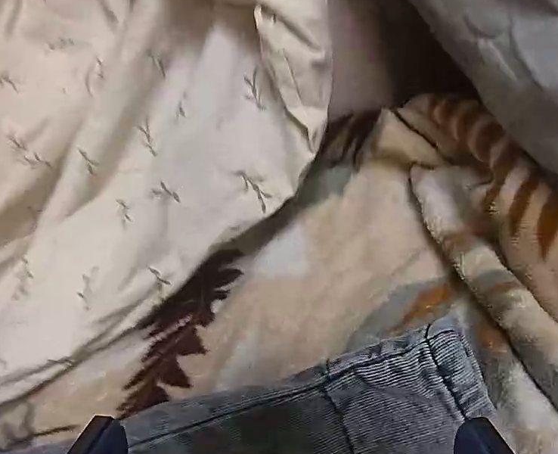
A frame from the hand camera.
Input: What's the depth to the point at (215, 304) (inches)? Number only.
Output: 10.4
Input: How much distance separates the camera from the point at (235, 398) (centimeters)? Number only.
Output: 20.7
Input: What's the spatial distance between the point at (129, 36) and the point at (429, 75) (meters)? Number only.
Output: 0.179
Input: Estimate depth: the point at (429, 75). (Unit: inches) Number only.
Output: 10.2
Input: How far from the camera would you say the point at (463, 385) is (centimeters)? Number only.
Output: 17.4
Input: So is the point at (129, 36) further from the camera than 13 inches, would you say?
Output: No
